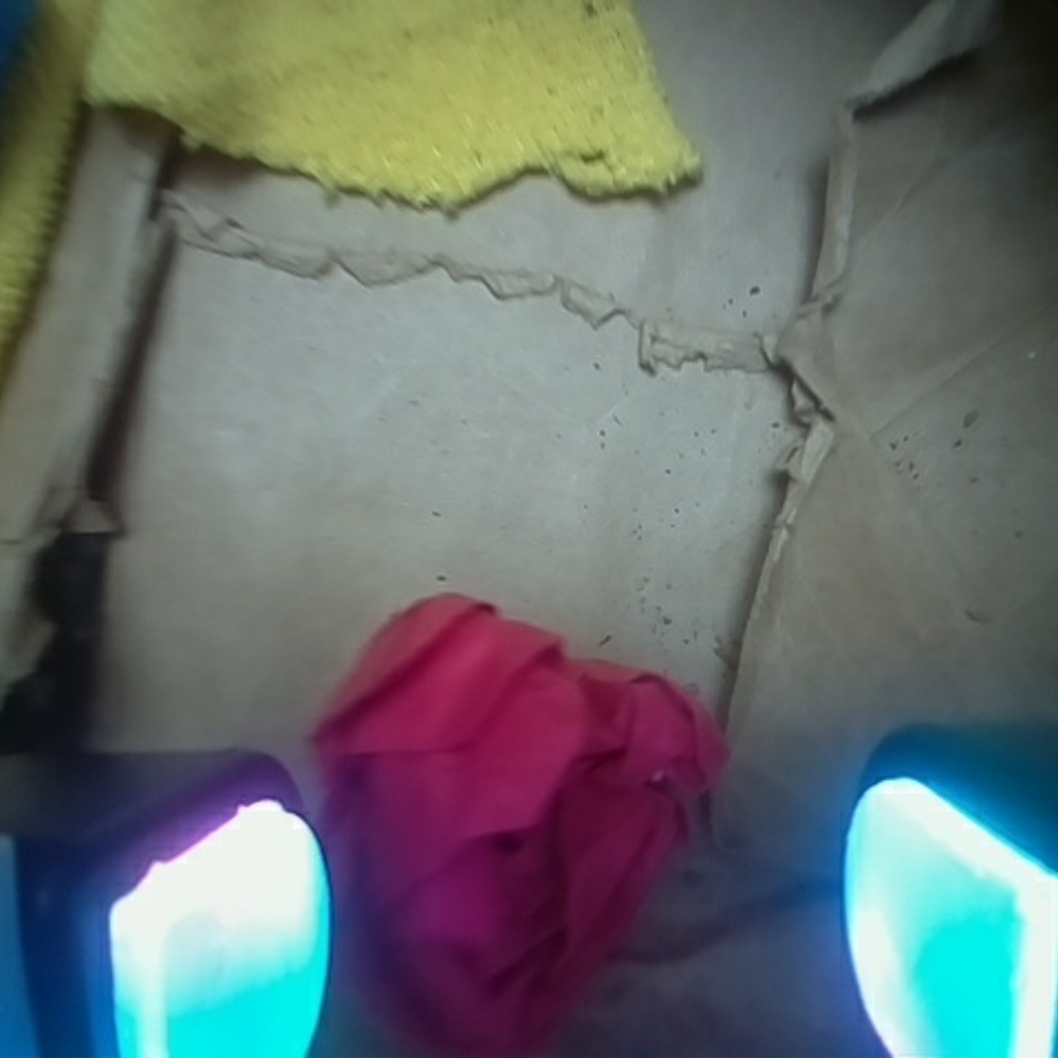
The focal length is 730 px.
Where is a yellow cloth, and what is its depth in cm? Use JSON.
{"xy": [413, 100], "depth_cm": 11.1}
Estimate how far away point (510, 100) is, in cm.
11.2
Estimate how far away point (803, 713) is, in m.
0.12
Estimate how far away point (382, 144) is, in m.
0.11
